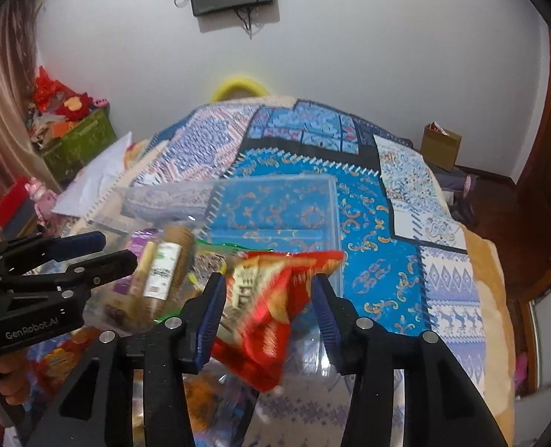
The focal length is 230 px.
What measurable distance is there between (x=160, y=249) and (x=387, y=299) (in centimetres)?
22.4

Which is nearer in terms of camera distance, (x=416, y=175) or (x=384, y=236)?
(x=384, y=236)

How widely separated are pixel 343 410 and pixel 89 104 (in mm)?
1842

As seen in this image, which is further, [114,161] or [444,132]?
[444,132]

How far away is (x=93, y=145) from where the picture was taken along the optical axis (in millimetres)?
1089

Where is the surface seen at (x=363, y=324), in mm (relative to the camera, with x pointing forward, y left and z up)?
(74, -33, -37)

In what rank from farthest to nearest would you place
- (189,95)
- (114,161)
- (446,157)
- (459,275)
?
(189,95), (446,157), (114,161), (459,275)

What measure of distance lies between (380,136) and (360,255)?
12.06 inches

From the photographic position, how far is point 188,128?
1.332 feet

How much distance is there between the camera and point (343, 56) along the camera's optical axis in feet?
2.881

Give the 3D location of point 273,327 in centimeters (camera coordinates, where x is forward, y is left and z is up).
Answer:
(11.0, 0.1, -5.4)

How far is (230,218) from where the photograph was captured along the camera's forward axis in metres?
0.274

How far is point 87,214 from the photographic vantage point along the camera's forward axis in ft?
1.090

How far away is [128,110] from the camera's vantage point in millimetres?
1176

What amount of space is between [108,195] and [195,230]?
0.249m

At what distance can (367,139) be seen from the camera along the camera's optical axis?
37.7cm

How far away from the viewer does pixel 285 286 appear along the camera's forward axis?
0.398ft

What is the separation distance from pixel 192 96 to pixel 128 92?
476 millimetres

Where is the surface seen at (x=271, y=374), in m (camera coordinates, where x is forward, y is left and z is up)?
(0.096, 0.001, -0.075)

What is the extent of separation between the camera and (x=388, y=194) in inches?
11.18

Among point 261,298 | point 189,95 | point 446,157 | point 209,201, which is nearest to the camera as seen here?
point 261,298

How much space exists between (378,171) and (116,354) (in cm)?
36.8

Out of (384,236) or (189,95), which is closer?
(384,236)
